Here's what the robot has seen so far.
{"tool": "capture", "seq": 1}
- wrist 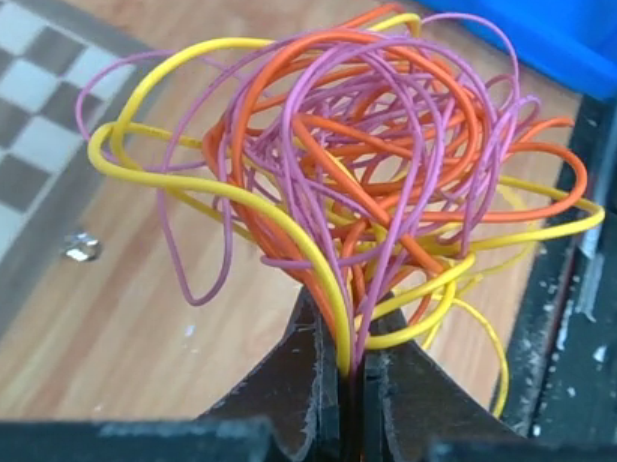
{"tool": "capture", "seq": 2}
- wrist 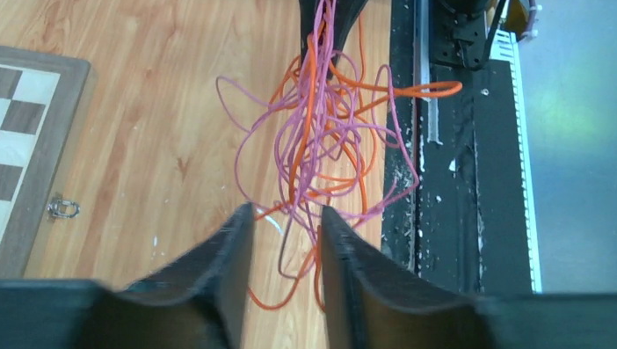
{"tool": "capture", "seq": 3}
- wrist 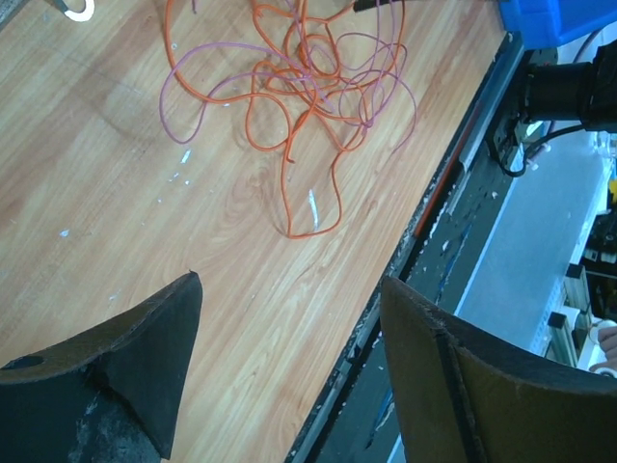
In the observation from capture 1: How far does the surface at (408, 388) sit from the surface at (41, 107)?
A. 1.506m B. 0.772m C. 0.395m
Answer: C. 0.395m
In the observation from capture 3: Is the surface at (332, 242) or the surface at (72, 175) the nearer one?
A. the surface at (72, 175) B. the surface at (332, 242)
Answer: A. the surface at (72, 175)
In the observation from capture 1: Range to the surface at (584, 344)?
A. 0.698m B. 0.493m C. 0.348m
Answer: B. 0.493m
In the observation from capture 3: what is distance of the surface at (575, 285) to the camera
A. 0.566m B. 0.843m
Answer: B. 0.843m
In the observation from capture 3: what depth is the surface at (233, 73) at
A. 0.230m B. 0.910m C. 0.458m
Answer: A. 0.230m
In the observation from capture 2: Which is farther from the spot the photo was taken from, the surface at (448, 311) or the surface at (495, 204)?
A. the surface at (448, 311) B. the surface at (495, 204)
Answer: B. the surface at (495, 204)
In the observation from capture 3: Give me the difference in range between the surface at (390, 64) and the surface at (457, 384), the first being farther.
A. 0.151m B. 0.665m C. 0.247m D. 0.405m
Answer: C. 0.247m
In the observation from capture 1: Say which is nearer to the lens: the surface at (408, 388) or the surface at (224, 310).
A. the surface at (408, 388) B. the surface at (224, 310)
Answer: A. the surface at (408, 388)
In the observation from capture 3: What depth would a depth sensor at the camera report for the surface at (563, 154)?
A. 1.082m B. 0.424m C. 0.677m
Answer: C. 0.677m
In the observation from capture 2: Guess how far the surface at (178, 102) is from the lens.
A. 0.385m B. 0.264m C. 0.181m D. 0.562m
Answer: A. 0.385m
